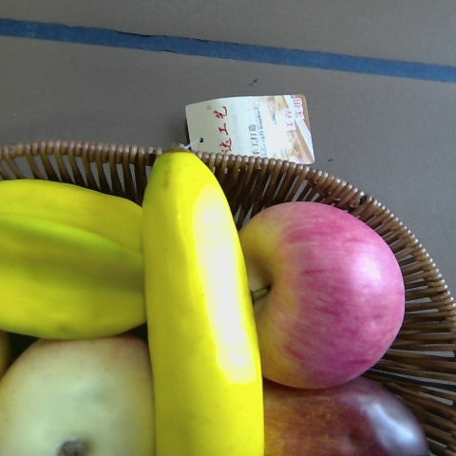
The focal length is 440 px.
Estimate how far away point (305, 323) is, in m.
0.170
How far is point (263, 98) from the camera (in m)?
0.253
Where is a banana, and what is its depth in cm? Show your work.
Pixel: (200, 315)
Opposite edges: (146, 308), (250, 301)
Apparent span = √((250 − 146)² + (308 − 301)²) = 104 px
Real span ≈ 3.9 cm
Distance from the camera = focal length × real span / apparent span = 440 × 3.9 / 104 = 16.5 cm
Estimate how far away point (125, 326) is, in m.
0.185
